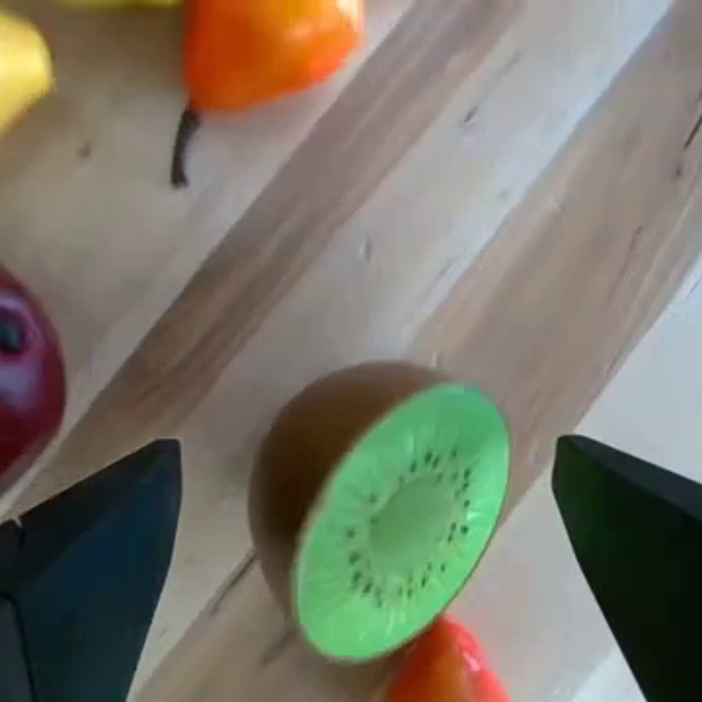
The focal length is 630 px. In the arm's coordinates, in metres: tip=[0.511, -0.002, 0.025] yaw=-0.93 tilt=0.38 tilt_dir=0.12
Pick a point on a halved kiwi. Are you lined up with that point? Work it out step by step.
Halved kiwi: at (383, 509)
Where the gripper would land: (382, 459)
Offset right in the image ~ -0.003 m
Offset up in the image ~ -0.007 m
Image right, in the arm's axes = (cos(yaw), sin(yaw)) = (cos(-0.93), sin(-0.93)) = (0.598, -0.802)
Image up, in the arm's axes = (-sin(yaw), cos(yaw)) = (0.802, 0.598)
Move = offset right * image right + offset up * image up = -0.003 * (0.598, -0.802) + (-0.007) * (0.802, 0.598) = (-0.007, -0.002) m
Goal = tip + move = (0.511, -0.002) + (-0.007, -0.002) = (0.504, -0.004) m
Distance to move = sqrt((-0.007)**2 + (-0.002)**2) = 0.007 m
Lined up (within 0.02 m)? 0.007 < 0.02, so yes
